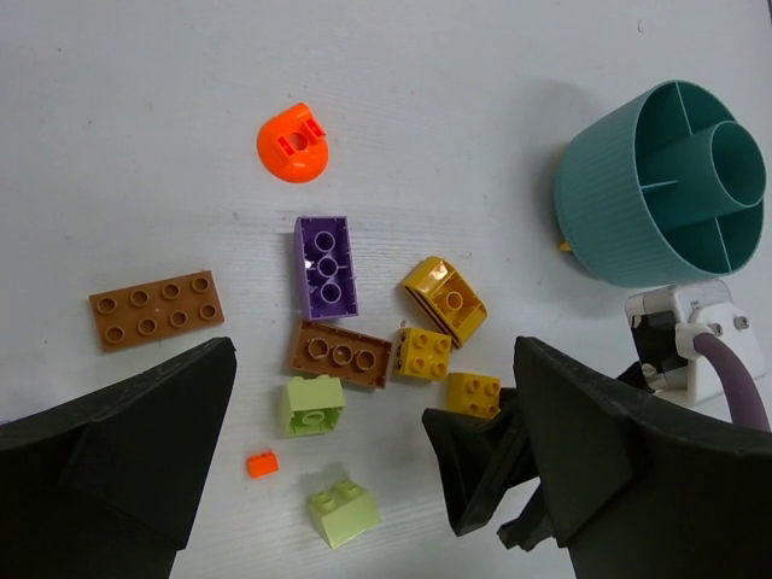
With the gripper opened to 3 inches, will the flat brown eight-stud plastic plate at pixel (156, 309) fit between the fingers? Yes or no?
Yes

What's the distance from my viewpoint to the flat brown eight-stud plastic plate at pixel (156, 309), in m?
0.257 meters

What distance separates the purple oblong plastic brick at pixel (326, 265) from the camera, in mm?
299 millimeters

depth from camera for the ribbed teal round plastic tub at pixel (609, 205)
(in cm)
33.5 centimeters

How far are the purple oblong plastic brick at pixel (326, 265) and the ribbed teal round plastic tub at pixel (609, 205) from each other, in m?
0.206 meters

